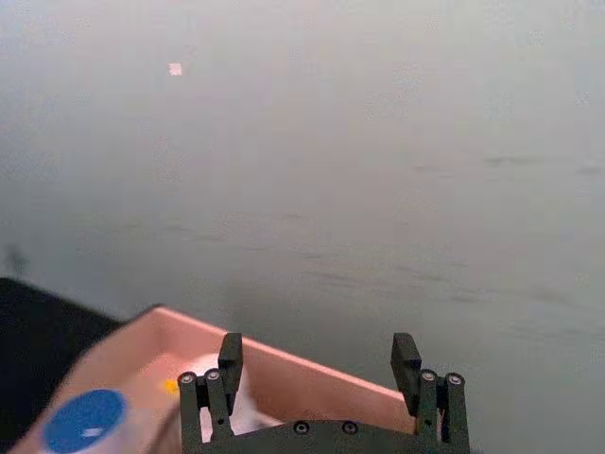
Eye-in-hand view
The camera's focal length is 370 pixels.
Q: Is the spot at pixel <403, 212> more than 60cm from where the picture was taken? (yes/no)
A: No.
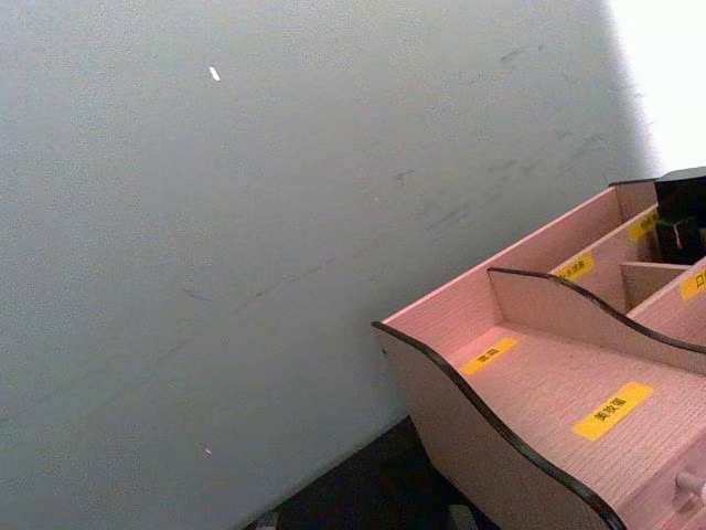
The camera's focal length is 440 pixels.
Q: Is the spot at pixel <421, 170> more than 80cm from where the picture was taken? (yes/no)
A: No.
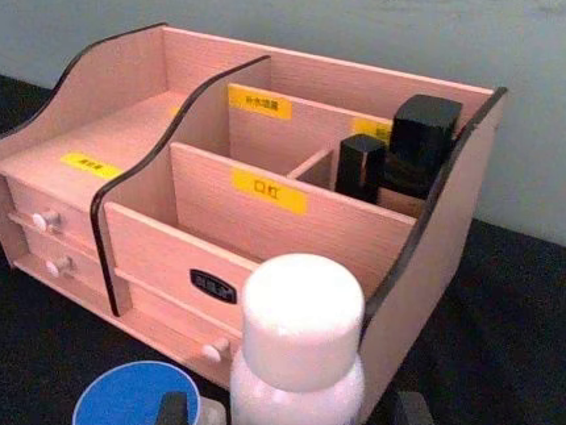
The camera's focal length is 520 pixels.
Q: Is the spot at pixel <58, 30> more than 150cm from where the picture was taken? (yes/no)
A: No.
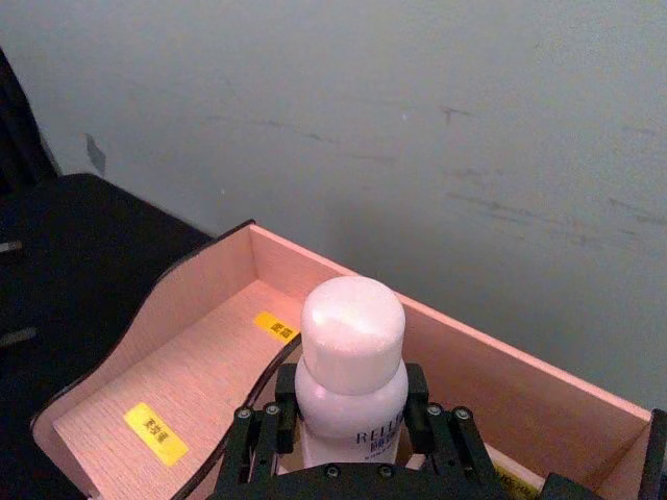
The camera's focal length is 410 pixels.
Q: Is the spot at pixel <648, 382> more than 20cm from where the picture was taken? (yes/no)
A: Yes.
